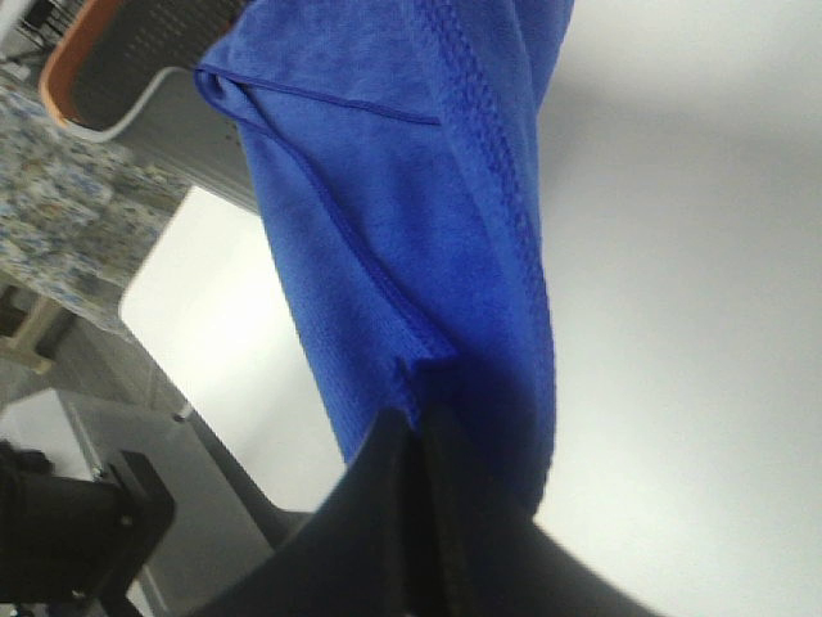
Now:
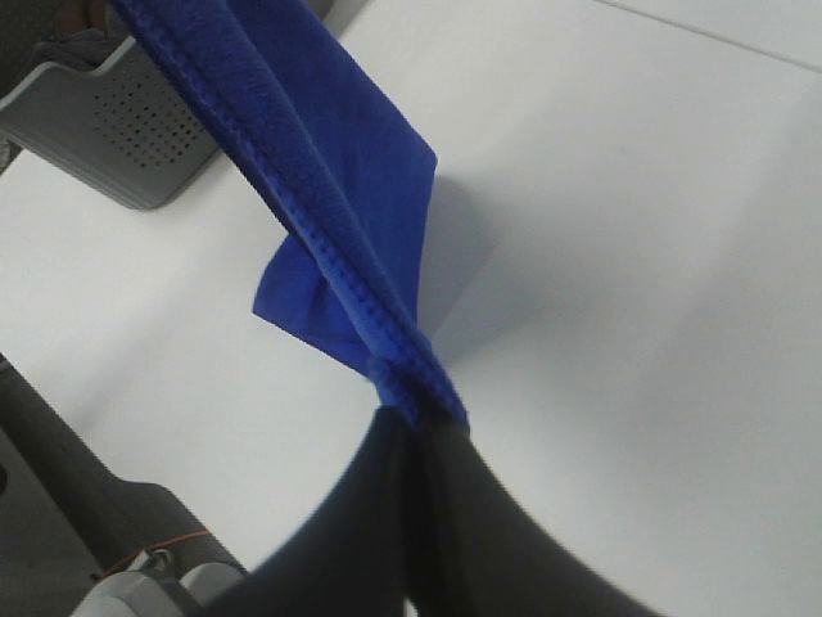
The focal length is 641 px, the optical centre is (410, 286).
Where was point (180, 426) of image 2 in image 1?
[336, 451]
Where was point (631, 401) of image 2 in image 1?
out of view
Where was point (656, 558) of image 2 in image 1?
out of view
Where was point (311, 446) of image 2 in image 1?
hidden
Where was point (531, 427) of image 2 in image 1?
[794, 443]
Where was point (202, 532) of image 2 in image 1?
hidden
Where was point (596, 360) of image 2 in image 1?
out of view
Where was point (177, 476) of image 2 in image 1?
hidden
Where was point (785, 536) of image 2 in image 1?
out of view
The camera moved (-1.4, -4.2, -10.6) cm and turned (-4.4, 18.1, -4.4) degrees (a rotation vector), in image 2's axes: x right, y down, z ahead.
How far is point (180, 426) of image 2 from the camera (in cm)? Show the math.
Same point in image 1: (336, 451)
Lens distortion: small
With the camera's turn undone = (336, 451) rotated by (4.4, -18.1, 4.4) degrees = (107, 397)
Shift in x = 107 - 180 = -73 px
Pixels from centre = 107 - 410 = -303 px
Depth = (focal length × move right - pixels from centre × move ahead) / shift = (641 × (-1.4) - (-303) × (-10.6)) / (-73) = (-897.4 - 3211.8) / (-73) = -4109.2 / (-73) = 56.3 cm
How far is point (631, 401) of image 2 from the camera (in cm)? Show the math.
Same point in image 1: out of view, so can't triangulate
Depth by eye ≈ 45.6 cm
